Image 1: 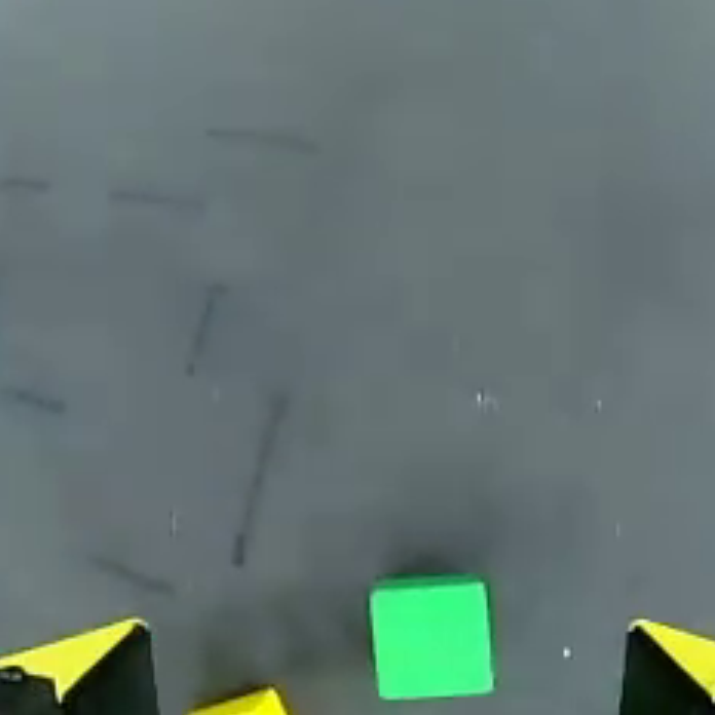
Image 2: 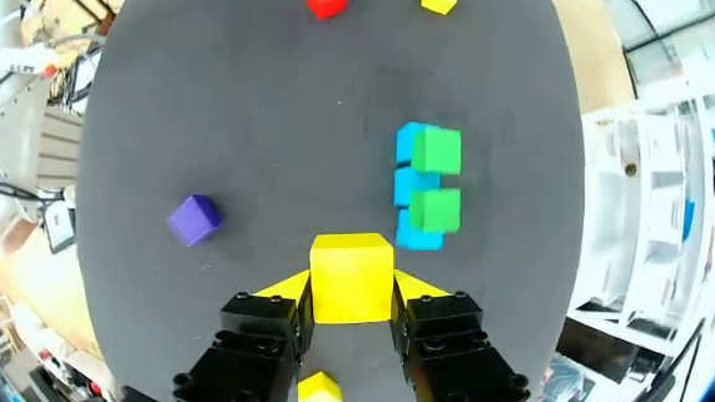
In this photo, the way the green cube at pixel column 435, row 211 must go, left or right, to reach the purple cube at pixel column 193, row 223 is left.
